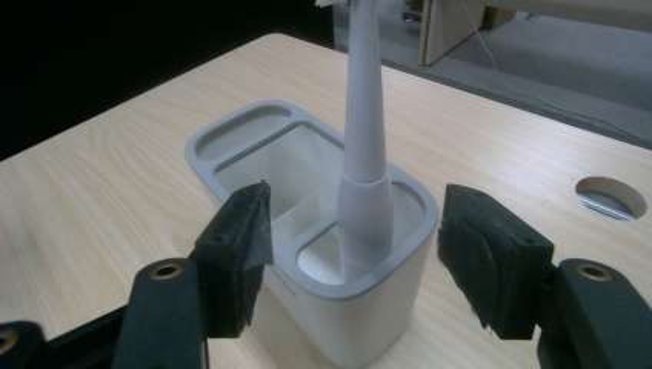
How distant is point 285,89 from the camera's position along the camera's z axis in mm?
454

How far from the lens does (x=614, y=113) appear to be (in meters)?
1.332

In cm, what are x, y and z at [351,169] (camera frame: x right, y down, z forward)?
(0.9, -0.5, 11.5)

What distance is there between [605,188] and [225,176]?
1.067 ft

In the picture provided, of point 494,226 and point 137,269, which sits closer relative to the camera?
point 494,226

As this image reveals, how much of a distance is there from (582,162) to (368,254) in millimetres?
283

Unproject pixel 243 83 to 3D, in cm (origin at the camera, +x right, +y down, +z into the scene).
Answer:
(-11.7, -14.3, 47.7)

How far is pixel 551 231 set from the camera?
10.38 inches

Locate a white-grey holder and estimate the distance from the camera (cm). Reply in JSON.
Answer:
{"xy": [254, 163], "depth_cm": 21.0}

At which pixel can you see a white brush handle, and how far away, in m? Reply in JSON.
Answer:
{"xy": [365, 154], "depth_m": 0.109}

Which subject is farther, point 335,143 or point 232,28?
point 232,28

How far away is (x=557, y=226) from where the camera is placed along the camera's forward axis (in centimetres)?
26.6

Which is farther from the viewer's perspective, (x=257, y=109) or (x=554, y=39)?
(x=554, y=39)

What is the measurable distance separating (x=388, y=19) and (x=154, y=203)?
226.7 cm

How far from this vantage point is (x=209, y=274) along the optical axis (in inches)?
2.70

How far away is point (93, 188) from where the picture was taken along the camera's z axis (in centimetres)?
35.5

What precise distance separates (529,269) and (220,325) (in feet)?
0.215

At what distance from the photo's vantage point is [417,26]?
6.812 feet

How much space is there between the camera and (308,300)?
5.43 inches
